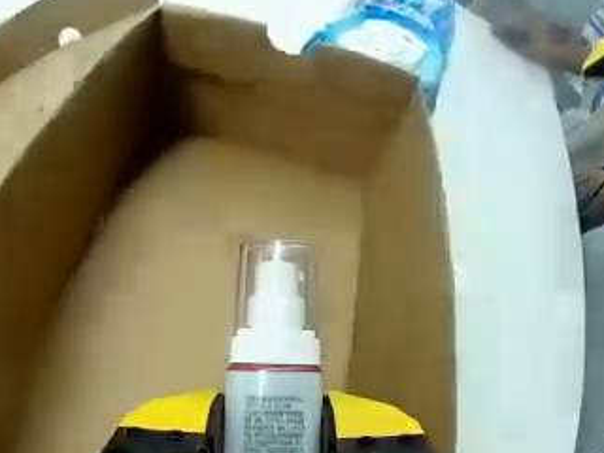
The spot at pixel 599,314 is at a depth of 0.286 meters.
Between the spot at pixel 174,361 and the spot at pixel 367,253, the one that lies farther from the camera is the spot at pixel 367,253.
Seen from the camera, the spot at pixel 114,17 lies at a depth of 0.193 meters.
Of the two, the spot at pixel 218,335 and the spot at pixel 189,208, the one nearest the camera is the spot at pixel 218,335.
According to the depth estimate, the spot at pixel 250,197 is 0.237 meters from the camera.
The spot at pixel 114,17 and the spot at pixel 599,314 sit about 0.448 meters from each other.
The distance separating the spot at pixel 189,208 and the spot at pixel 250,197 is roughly 0.038 meters.
